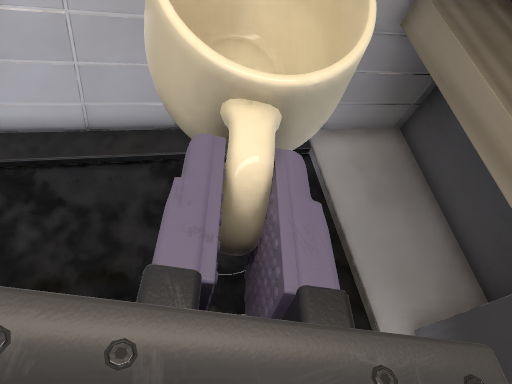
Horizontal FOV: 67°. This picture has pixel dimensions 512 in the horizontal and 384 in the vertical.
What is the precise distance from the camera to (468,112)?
0.482m

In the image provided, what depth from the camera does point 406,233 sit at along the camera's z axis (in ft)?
2.306

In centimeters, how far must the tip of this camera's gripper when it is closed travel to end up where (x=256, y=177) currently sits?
2.6

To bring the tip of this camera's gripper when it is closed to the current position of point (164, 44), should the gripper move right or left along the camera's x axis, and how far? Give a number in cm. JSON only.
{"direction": "left", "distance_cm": 2.4}

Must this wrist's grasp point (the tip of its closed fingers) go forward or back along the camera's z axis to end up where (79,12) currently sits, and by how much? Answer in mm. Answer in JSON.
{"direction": "forward", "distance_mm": 327}

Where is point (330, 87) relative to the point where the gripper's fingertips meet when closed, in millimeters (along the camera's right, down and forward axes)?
(31, -33, -1)

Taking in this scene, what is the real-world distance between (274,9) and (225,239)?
0.168 metres

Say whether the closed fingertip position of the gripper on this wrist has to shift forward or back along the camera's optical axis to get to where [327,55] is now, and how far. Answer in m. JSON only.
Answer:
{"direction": "forward", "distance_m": 0.066}

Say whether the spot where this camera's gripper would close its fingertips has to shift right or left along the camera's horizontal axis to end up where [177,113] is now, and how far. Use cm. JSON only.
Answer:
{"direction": "left", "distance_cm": 2.2}

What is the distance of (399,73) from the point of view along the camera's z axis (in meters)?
0.689

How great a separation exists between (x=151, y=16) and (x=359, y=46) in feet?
0.241

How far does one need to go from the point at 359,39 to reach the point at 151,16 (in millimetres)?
74

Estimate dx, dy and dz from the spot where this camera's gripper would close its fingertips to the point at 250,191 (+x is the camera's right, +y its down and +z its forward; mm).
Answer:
(5, 2, -25)

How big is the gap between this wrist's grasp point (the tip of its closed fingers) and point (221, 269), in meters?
0.457

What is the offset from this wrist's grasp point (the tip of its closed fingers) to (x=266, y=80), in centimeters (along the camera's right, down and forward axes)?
(0.9, -3.2, -1.5)

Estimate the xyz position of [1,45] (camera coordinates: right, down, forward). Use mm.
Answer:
(-309, -178, 470)

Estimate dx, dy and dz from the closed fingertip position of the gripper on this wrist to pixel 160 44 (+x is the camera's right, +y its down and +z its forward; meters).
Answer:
(-0.026, -0.048, 0.001)

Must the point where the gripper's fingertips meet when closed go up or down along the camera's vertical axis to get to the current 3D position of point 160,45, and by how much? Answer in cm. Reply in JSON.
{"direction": "up", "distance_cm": 4.8}

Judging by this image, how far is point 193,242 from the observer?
8.4 cm

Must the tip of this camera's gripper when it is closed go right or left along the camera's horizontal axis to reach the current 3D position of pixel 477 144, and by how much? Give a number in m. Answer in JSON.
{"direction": "right", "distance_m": 0.278}
